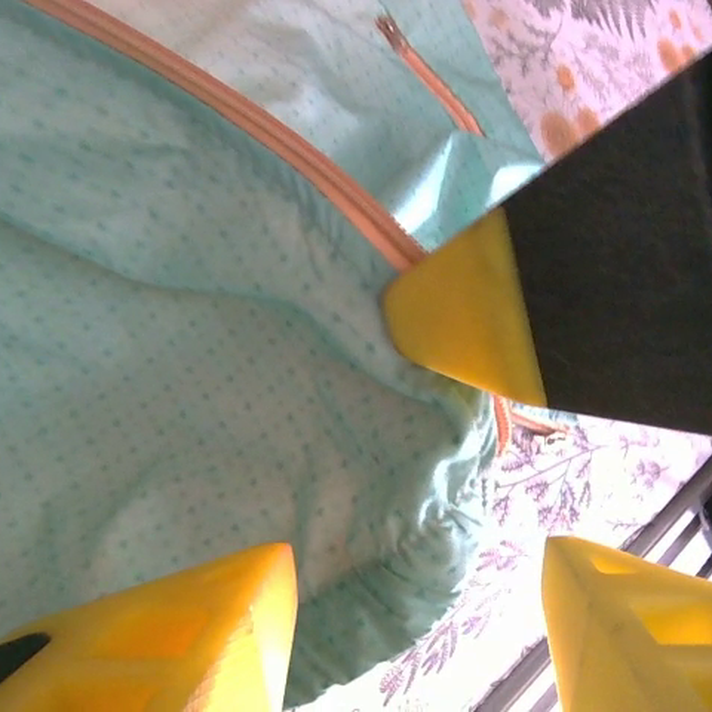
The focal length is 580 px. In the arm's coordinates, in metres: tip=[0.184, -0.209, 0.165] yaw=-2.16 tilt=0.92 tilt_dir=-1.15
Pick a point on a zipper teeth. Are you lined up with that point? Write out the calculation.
Zipper teeth: pixel (459, 111)
Where the gripper would land if lowered straight down: (193, 549)
Gap right in the image: about 0.126 m
Gap up in the image: about 0.238 m
Image right, in the arm's axes = (cos(yaw), sin(yaw)) = (cos(-2.16), sin(-2.16)) = (-0.556, -0.831)
Image up, in the arm's axes = (-sin(yaw), cos(yaw)) = (0.831, -0.556)
Move = gap right * image right + gap up * image up = 0.126 * (-0.556, -0.831) + 0.238 * (0.831, -0.556) = (0.128, -0.237) m
Target = tip + move = (0.184, -0.209) + (0.128, -0.237) = (0.312, -0.446) m
Length of the move = sqrt(0.128^2 + (-0.237)^2) = 0.269 m
Lined up (within 0.02 m)? 0.269 >= 0.02, so no
